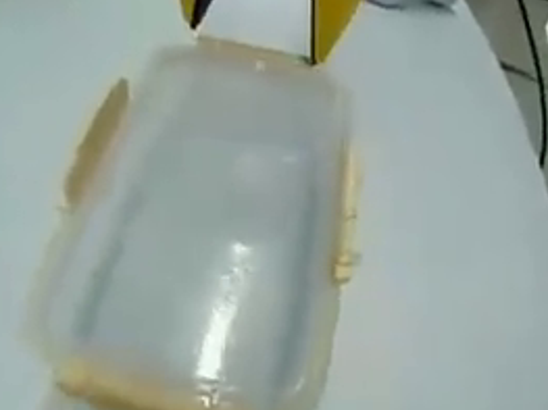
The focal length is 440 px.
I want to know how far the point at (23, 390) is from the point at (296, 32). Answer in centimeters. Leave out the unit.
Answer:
33.7
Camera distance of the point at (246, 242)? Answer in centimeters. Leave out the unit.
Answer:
24.0
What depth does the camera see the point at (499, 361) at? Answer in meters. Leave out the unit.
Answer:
0.227
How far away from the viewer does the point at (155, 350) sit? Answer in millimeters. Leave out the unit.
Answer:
198
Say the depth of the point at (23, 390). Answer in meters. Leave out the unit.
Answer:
0.172
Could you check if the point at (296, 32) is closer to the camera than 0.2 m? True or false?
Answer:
False
